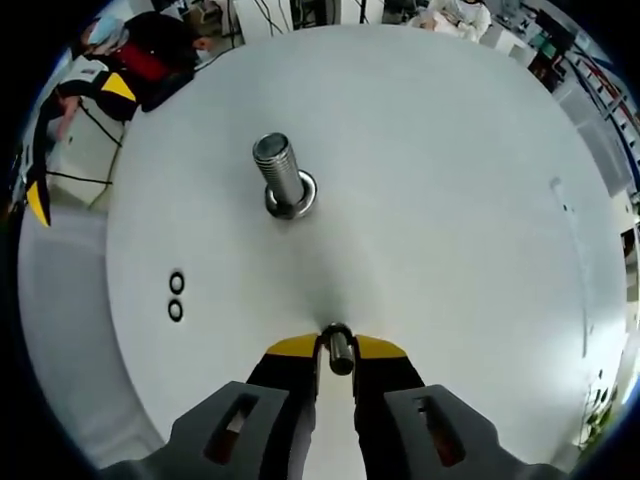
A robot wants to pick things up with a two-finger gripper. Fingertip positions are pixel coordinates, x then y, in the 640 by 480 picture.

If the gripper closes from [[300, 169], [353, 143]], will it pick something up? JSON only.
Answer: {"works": false, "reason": "finger_hits_object"}

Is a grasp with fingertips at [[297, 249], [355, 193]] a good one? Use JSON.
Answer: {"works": false, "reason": "misses"}

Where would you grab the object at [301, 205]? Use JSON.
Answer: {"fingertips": [[250, 193], [316, 165]]}

